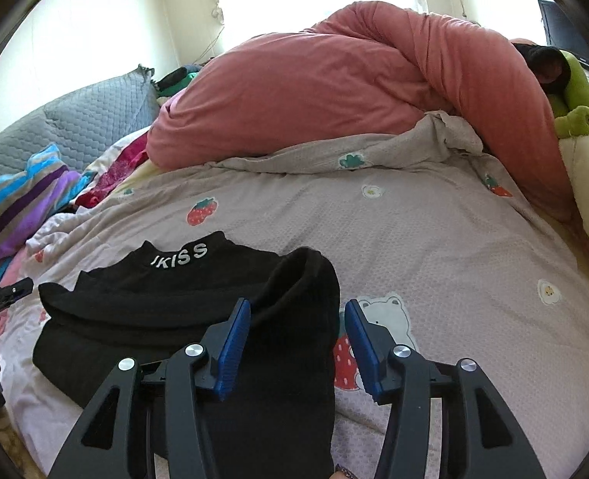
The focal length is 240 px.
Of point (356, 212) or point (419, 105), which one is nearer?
point (356, 212)

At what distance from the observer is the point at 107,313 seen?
21.0 centimetres

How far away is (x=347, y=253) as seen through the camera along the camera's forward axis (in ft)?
0.812

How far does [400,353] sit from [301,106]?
38.9cm

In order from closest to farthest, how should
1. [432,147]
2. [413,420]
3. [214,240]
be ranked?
[413,420]
[214,240]
[432,147]

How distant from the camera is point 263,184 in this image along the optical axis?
39.6 cm

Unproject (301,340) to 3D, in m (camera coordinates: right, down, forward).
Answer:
(0.005, 0.073, 0.162)

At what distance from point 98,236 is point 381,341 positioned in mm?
571

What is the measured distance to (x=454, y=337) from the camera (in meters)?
0.150

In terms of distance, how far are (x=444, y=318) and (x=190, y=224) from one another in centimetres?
37.3

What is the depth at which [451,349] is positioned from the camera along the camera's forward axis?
144mm

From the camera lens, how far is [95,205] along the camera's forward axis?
0.598m

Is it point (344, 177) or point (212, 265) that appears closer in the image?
point (212, 265)

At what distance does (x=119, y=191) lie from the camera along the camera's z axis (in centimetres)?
61.1

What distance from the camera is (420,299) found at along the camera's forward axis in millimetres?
187

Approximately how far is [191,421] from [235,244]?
264 mm

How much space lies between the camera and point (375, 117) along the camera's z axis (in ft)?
1.151

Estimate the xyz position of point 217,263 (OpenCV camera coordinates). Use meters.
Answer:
(-0.089, 0.027, 0.265)

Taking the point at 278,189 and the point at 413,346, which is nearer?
the point at 413,346

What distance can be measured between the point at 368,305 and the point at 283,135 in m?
0.321

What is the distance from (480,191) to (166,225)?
52.3 cm

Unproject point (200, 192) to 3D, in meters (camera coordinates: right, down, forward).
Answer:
(-0.187, -0.095, 0.438)

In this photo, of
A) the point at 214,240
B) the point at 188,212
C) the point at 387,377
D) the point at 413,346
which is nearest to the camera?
the point at 387,377
